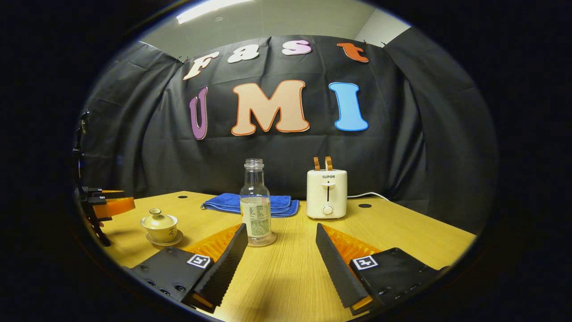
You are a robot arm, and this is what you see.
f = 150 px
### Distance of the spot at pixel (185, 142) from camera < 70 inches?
yes

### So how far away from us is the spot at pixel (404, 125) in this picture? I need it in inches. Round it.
~20 inches

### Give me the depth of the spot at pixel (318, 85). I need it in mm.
~578 millimeters

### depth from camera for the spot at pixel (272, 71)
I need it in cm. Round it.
~60 centimeters

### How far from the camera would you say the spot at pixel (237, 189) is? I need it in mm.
~676 millimeters

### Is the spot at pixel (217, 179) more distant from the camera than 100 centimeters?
no

